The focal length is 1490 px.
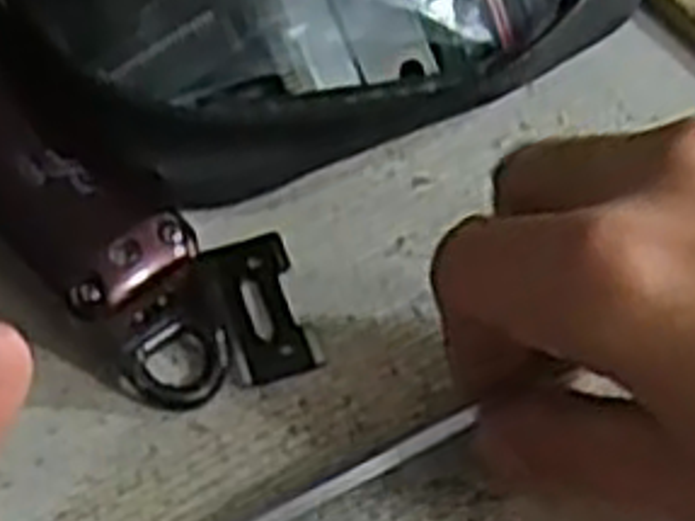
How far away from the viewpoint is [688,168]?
263 millimetres

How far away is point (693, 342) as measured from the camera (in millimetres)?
253

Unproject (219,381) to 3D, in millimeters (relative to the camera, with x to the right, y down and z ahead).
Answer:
(-31, 29, 355)

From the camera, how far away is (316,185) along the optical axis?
38.8 cm

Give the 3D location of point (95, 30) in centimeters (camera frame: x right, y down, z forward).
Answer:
(-6.6, -6.0, 38.8)

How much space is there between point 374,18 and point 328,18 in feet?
0.038

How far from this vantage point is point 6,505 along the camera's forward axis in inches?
13.35

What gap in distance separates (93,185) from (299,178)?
0.209 feet

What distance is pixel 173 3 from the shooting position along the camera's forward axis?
1.256 feet

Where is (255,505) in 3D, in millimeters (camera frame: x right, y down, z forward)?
(-21, 56, 338)

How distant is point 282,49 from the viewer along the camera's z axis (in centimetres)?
37.5

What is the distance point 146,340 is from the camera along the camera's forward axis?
1.164ft

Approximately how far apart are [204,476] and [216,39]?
0.365 feet

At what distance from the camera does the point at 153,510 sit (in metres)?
0.337

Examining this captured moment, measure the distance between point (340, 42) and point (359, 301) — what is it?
0.067 meters

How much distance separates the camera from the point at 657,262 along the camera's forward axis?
0.254 meters

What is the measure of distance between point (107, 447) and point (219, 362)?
0.034 meters
